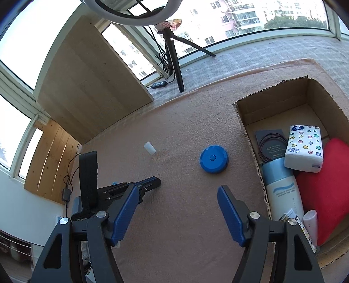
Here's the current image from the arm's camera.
The distance between the camera and the wooden panel at (91, 84) comes out to 412 millimetres.
The camera is separated from the blue round disc at (213, 159) by 227 millimetres.
A string stretched from the blue round disc at (213, 159) to the tripod at (175, 54) would measure 306 millimetres.
